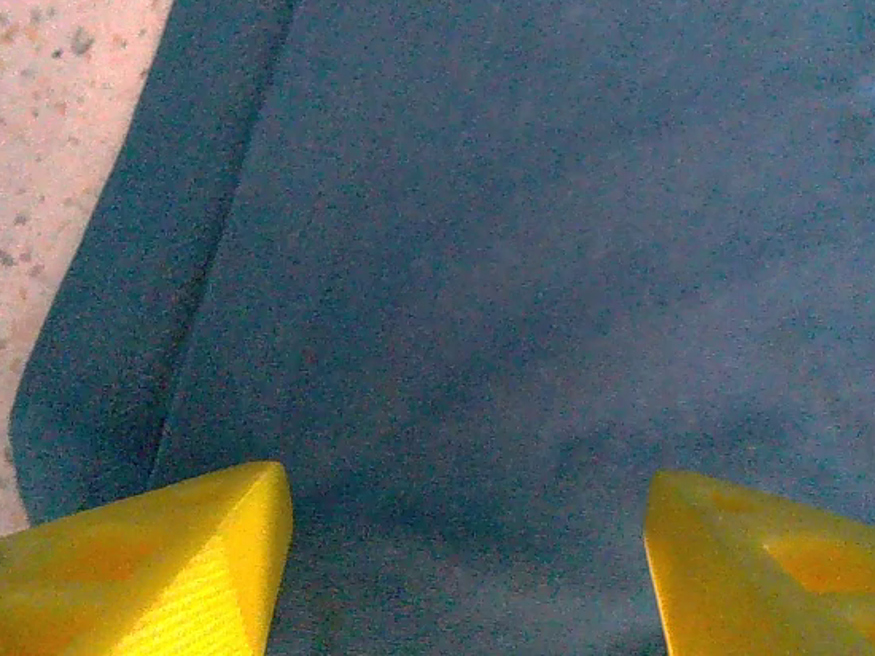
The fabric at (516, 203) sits 0.050m from the gripper's fingertips.
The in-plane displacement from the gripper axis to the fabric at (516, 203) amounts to 0.008m to the right and 0.034m up.
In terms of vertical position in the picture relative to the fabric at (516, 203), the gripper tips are further down.
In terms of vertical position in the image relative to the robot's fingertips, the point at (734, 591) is further down.
